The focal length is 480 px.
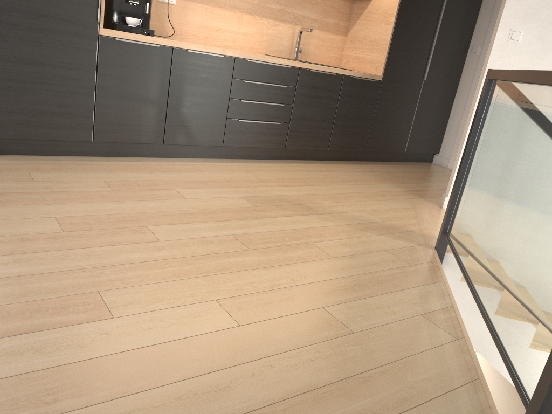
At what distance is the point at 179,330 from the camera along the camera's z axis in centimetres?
155

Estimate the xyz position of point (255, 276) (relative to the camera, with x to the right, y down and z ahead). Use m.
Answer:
(-0.09, 0.29, 2.01)

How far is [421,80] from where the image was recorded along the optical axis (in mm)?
4856

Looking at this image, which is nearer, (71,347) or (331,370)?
(71,347)

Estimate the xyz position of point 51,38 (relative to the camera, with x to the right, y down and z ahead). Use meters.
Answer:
(-1.35, -1.01, 2.87)

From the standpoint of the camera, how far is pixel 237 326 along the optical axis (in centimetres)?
163

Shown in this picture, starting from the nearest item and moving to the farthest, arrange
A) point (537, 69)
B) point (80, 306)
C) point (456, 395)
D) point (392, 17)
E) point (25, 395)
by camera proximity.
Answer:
1. point (25, 395)
2. point (456, 395)
3. point (80, 306)
4. point (537, 69)
5. point (392, 17)

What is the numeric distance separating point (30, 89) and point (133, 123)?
667 millimetres

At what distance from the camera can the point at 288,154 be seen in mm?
4282

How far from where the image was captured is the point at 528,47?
321cm

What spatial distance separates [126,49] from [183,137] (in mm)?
735

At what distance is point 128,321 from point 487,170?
65.0 inches

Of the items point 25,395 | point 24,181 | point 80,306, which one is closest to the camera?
point 25,395

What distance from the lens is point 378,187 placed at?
389cm

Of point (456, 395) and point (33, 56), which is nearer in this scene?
point (456, 395)

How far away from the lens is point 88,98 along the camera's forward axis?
3.11 meters

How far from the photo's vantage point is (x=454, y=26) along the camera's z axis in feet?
15.9

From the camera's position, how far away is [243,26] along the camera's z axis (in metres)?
4.19

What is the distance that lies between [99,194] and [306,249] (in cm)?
118

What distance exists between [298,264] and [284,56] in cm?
289

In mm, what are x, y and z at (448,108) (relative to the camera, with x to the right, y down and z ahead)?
(1893, -1087, 5255)

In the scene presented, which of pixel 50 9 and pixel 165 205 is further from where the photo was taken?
pixel 50 9

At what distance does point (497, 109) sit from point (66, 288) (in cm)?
198
